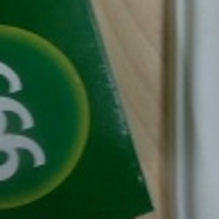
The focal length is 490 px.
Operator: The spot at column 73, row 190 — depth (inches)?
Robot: 6.0 inches
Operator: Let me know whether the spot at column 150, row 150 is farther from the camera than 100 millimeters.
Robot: yes
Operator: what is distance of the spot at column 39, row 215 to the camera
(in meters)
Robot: 0.152 meters
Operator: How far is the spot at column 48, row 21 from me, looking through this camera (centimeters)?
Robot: 14.8 centimeters
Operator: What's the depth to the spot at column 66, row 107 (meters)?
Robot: 0.150 meters
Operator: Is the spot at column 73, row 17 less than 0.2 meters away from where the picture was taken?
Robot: yes
